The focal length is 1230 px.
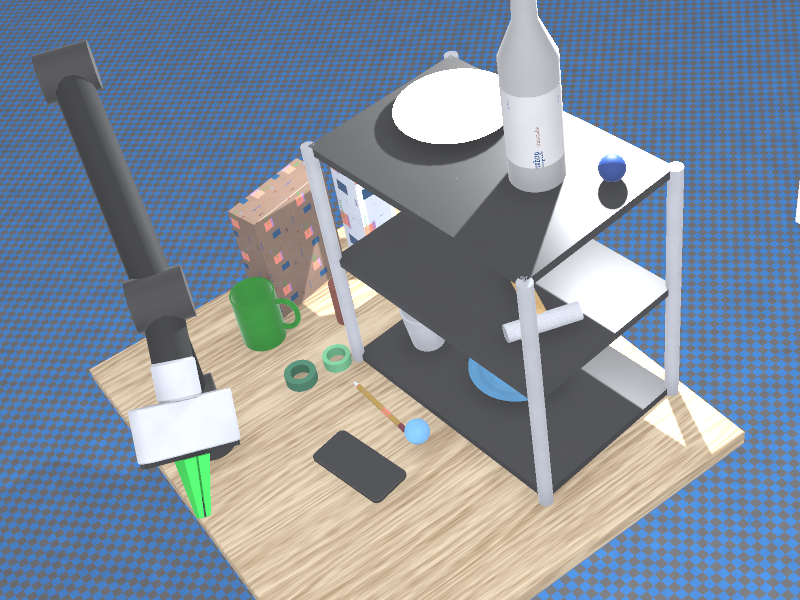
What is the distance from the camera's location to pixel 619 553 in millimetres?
2776

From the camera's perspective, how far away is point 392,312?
2.105 metres

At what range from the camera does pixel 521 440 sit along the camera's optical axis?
1.851 metres

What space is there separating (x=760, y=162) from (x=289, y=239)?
2058mm

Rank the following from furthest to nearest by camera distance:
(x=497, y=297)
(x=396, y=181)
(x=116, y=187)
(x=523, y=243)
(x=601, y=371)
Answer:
(x=601, y=371), (x=497, y=297), (x=396, y=181), (x=523, y=243), (x=116, y=187)

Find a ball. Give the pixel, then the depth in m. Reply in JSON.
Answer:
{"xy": [612, 168], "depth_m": 1.558}

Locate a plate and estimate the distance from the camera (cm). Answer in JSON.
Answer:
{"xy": [450, 106], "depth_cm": 174.4}

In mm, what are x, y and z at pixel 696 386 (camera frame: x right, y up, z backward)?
(746, -218, -3087)

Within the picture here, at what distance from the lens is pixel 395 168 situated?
166.8cm

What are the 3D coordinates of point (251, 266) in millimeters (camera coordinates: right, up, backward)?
(-252, 57, -2080)

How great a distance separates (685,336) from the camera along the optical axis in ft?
10.532

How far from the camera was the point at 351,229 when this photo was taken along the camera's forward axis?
2.136 metres

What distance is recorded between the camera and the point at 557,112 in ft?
4.986

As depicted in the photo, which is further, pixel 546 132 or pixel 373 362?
pixel 373 362

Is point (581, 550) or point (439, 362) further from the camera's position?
point (439, 362)

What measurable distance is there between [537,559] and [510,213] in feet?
1.637

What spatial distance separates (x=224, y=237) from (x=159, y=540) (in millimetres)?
1101

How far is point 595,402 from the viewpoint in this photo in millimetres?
1883

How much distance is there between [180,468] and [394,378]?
0.647 m
